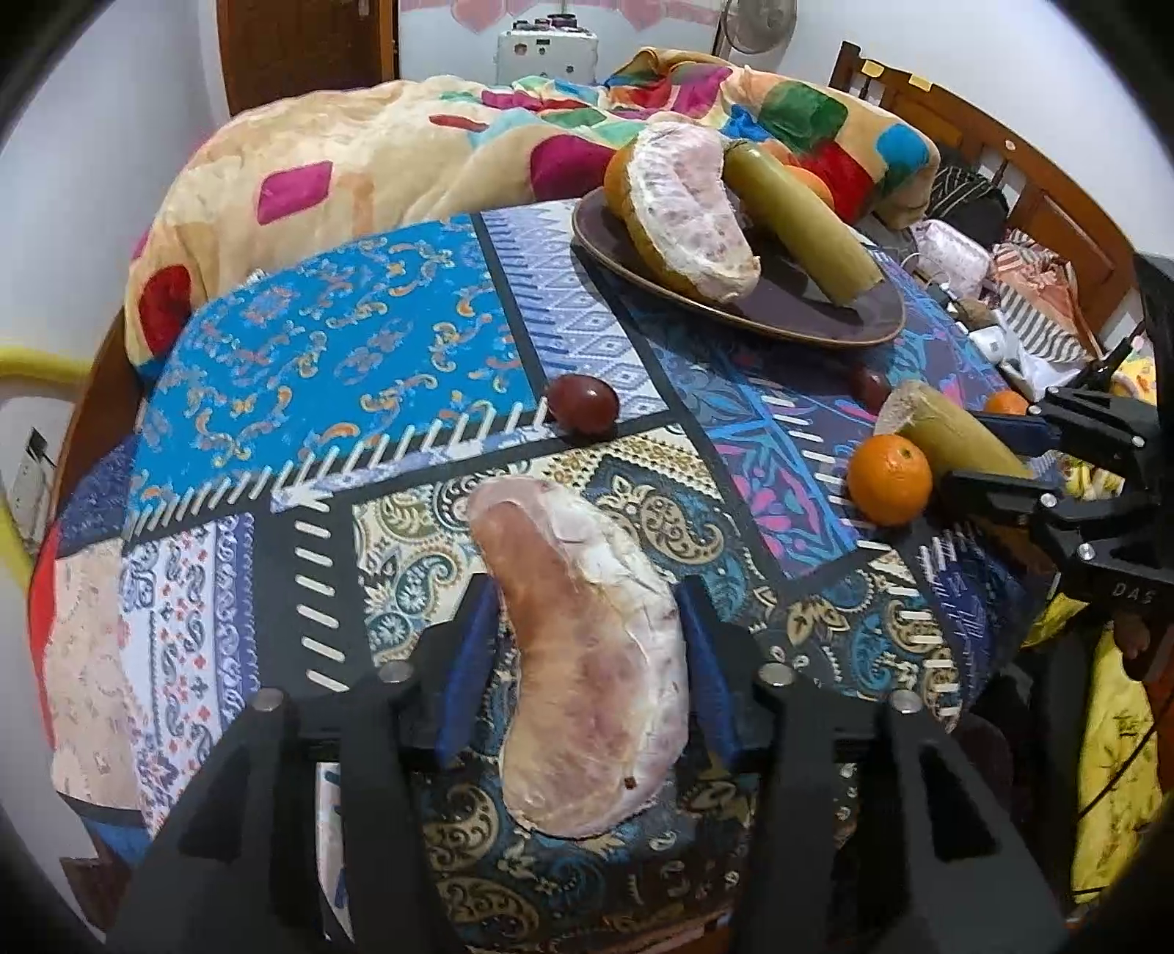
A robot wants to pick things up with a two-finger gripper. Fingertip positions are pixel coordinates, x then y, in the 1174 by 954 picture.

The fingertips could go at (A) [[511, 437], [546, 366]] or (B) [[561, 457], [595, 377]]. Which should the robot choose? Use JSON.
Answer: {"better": "B", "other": "slips"}

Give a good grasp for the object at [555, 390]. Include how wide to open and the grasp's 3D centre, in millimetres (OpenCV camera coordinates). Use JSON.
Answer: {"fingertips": [[492, 395], [672, 435]], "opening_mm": 66, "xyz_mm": [-3, -21, 157]}

